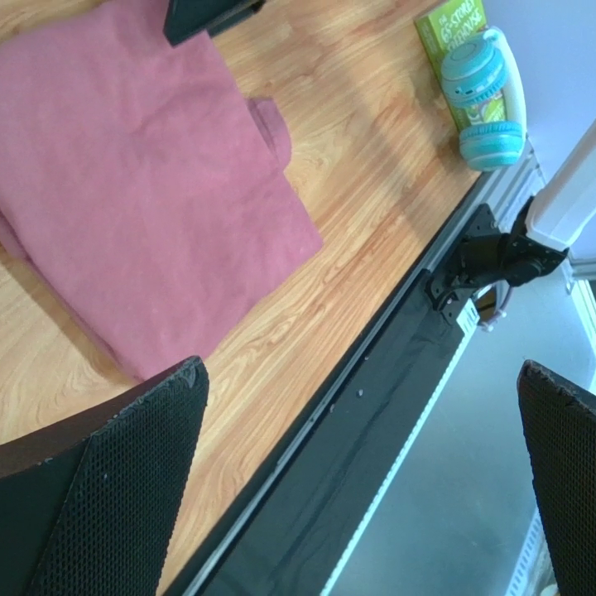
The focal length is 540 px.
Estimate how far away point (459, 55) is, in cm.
65.3
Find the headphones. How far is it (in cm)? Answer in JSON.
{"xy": [478, 69], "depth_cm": 64.0}
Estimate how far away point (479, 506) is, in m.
0.739
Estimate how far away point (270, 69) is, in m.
0.515
